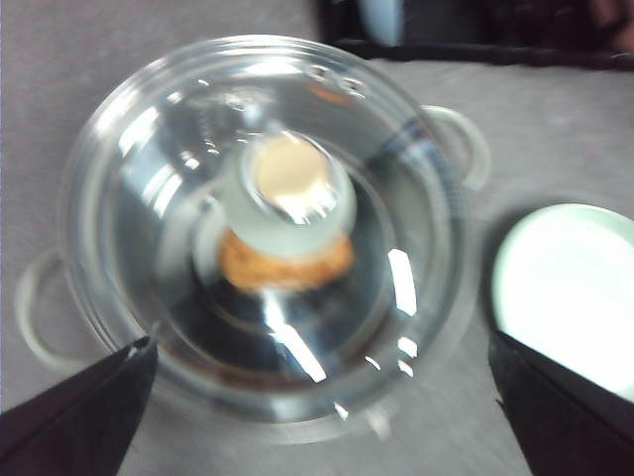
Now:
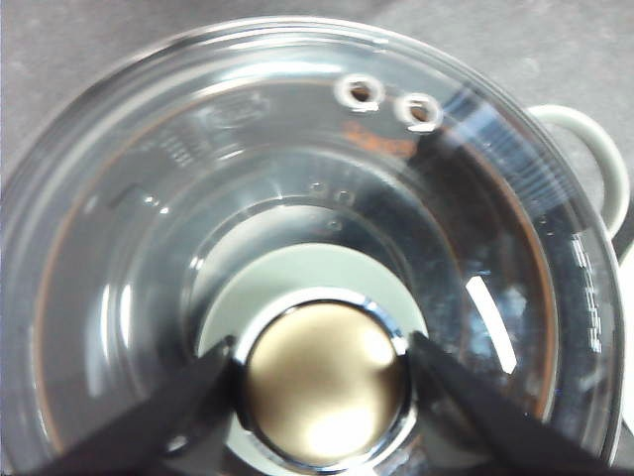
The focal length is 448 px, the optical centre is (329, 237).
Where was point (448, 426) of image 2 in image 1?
on the gripper
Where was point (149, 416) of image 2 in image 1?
on the gripper
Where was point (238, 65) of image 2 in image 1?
[252, 58]
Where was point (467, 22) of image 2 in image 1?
[400, 84]
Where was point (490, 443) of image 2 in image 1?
on the gripper
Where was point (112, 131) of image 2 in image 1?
[175, 85]
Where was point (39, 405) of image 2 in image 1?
[106, 238]
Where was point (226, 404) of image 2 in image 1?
on the gripper
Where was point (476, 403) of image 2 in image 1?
on the gripper
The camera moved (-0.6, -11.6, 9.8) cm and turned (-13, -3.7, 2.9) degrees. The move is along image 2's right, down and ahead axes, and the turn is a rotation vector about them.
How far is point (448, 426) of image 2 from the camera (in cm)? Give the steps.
In image 1: it moves with the camera, so can't triangulate
Estimated depth ≈ 9.5 cm
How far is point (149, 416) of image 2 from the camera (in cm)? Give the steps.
In image 1: it moves with the camera, so can't triangulate
Estimated depth ≈ 8.5 cm
